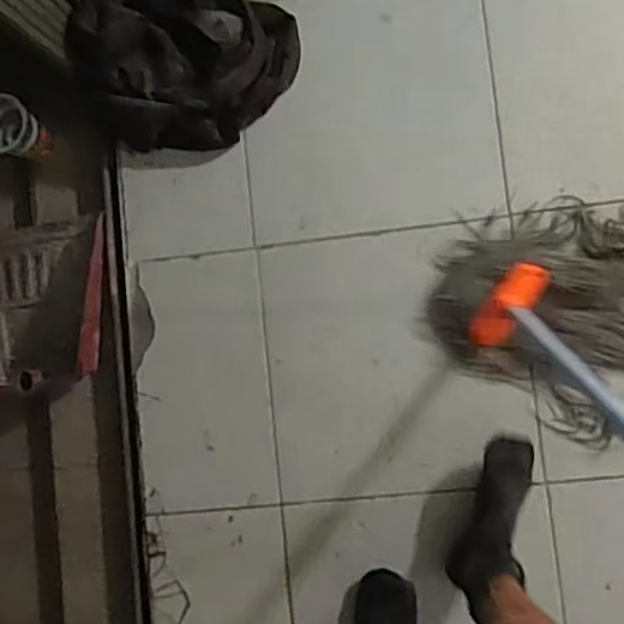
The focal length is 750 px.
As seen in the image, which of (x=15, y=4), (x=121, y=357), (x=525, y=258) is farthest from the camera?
(x=121, y=357)

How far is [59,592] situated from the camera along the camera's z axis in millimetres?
1309

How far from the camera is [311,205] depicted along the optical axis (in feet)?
3.950

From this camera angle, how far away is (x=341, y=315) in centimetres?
120.0

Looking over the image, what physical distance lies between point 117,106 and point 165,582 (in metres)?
0.767

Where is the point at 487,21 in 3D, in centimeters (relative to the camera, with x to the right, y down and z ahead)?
(27.9, -46.2, 116.1)

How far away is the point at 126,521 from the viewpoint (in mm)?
1256

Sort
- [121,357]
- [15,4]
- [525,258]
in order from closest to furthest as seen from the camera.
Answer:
[15,4]
[525,258]
[121,357]

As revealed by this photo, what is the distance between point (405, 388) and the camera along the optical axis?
1.177m

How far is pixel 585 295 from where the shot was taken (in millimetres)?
1109

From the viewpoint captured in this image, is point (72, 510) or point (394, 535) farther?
point (72, 510)

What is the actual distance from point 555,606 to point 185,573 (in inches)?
22.41

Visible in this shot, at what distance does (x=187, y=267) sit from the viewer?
1.250 meters

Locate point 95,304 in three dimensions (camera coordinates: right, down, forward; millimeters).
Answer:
(-362, -15, 1272)

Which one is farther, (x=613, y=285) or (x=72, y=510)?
(x=72, y=510)

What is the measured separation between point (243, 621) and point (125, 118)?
2.691ft

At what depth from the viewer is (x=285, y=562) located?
3.939ft

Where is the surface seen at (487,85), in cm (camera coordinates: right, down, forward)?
(27.8, -35.9, 116.5)

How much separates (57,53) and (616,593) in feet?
3.776

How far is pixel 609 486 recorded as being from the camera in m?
1.111

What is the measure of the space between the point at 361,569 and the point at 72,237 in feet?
2.393

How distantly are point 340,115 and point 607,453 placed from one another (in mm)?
659
